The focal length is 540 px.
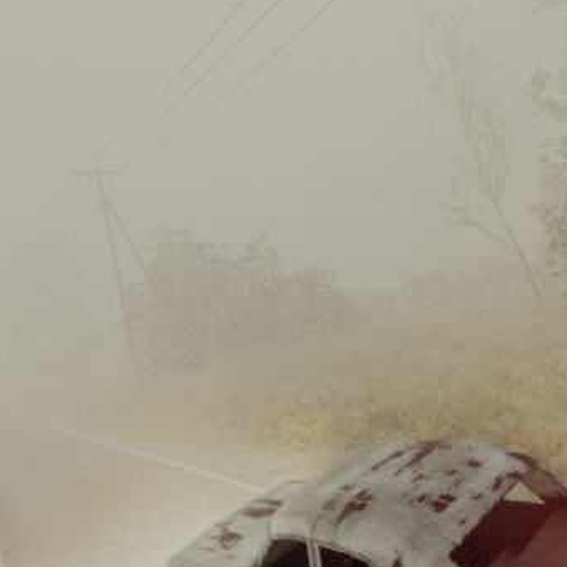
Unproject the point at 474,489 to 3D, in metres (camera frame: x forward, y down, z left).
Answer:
(3.63, 1.21, -1.15)

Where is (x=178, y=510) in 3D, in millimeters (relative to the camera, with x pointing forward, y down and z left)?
(9234, 3526, 1718)

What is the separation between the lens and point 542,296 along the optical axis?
16.9 m

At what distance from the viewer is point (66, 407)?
30.7 metres

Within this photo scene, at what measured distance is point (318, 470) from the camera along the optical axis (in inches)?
379

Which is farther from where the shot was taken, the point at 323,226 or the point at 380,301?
the point at 323,226

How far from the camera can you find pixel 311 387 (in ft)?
50.8

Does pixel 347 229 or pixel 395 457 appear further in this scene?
pixel 347 229

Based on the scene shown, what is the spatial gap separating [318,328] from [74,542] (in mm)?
16645

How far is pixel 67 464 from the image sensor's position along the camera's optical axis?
15307mm

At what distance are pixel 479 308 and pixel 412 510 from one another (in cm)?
1716

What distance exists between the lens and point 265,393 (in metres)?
16.6

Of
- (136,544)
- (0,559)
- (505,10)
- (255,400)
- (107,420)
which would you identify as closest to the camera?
(136,544)

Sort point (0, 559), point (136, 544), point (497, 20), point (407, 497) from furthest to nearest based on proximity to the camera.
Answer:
1. point (497, 20)
2. point (0, 559)
3. point (136, 544)
4. point (407, 497)

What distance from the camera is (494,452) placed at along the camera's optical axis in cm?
398

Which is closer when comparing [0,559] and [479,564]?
[479,564]

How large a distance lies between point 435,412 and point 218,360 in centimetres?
1943
